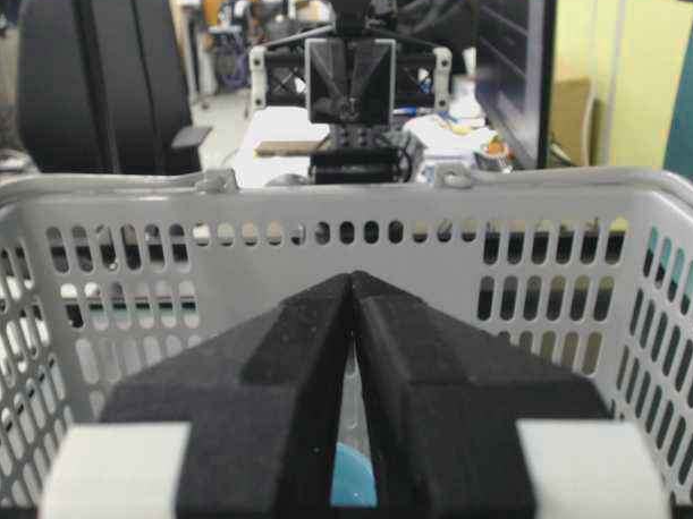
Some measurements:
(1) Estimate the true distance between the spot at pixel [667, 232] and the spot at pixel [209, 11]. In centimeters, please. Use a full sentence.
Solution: Measured in 3D, the distance from the spot at pixel [667, 232] to the spot at pixel [209, 11] is 418.2cm.
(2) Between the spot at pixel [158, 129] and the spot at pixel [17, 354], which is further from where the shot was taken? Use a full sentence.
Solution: Measured from the camera, the farther of the spot at pixel [17, 354] and the spot at pixel [158, 129] is the spot at pixel [158, 129].
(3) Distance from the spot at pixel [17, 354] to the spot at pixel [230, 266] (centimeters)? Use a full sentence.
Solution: The vector from the spot at pixel [230, 266] to the spot at pixel [17, 354] has a length of 13.4cm.
